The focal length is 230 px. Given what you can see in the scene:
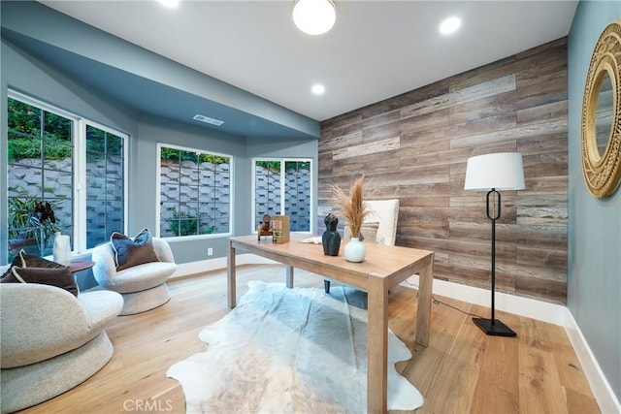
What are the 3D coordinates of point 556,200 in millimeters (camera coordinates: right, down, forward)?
(2264, -63, 2076)

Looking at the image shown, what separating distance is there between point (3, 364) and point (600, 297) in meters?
3.29

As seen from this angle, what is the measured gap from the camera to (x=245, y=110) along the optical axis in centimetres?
306

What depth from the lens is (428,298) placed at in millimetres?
1687

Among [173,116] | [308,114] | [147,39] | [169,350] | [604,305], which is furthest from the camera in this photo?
[308,114]

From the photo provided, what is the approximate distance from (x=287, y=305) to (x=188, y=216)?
2364mm

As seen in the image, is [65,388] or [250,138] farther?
[250,138]

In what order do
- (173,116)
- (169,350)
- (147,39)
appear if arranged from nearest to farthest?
(169,350), (147,39), (173,116)

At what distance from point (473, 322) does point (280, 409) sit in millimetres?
1908

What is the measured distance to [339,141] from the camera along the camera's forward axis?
397 centimetres

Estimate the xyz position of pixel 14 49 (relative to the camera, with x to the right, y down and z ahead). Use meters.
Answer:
(-2.34, -1.24, 1.78)

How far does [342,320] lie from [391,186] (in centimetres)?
196

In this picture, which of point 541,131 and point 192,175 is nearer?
point 541,131

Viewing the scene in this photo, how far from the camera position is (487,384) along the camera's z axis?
1363mm

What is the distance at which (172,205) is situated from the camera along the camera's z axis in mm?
3547

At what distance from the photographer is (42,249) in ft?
7.07

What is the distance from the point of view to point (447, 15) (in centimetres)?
183

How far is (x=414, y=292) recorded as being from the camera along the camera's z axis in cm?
285

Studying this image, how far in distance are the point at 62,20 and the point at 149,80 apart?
64 centimetres

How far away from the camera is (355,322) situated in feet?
6.86

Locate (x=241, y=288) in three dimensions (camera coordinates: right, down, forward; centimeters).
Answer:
(-89, 105, 290)

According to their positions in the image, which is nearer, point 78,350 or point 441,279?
point 78,350

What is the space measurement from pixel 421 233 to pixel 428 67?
1951mm
